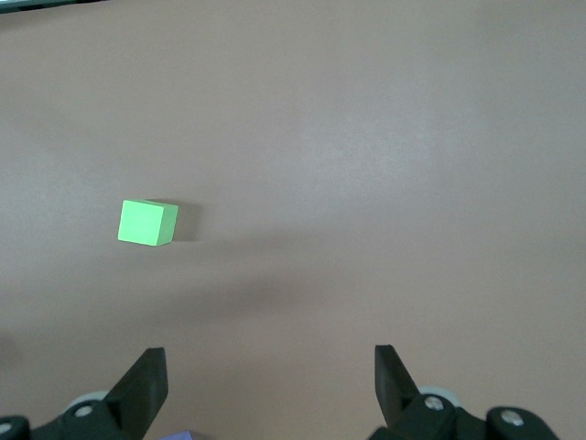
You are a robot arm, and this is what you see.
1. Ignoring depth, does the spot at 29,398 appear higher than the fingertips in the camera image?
no
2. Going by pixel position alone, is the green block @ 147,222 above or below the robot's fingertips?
above
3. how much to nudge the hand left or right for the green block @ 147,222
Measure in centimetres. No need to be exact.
19 centimetres left
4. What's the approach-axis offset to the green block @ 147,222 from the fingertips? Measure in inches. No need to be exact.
13 inches
